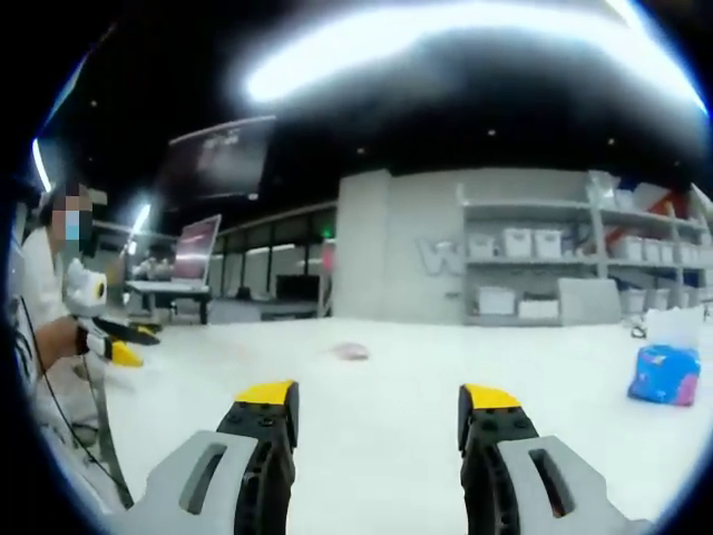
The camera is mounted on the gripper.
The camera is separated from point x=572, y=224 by 209 cm.
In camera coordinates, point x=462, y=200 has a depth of 216 cm.
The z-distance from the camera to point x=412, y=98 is 193 cm.
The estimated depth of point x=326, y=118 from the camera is 228 cm.
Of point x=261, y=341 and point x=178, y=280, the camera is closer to point x=261, y=341.
